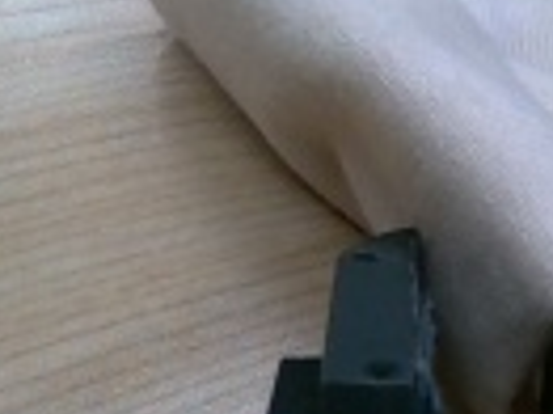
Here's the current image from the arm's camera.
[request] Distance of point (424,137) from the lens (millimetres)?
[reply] 93
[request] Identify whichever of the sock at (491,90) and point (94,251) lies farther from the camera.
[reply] point (94,251)
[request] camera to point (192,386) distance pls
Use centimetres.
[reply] 10.8
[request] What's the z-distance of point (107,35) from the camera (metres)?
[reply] 0.139
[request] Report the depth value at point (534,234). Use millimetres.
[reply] 86
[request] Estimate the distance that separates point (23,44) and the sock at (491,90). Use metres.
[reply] 0.072
